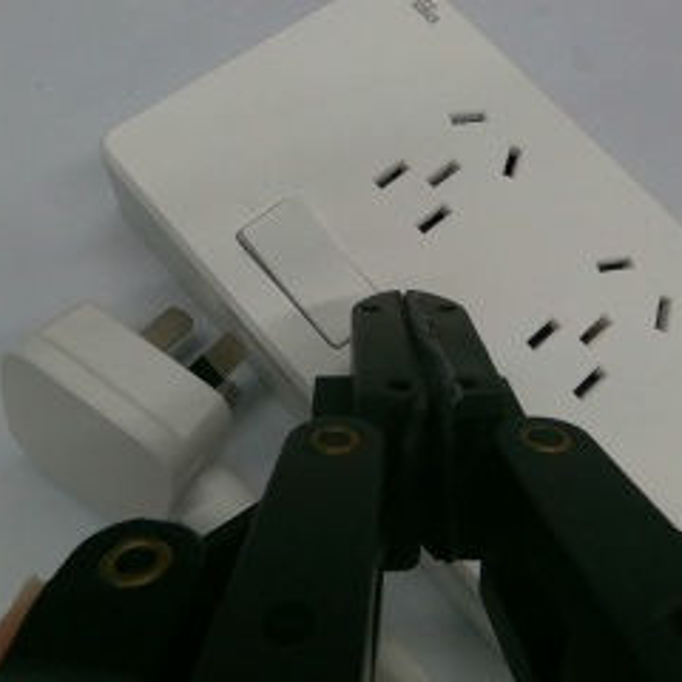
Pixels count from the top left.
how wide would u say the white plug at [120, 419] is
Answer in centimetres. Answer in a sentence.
In reality, the white plug at [120, 419] is 3 centimeters wide.
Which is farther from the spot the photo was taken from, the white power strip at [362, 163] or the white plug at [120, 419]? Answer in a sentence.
From the camera's viewpoint, the farther of the white power strip at [362, 163] and the white plug at [120, 419] is the white power strip.
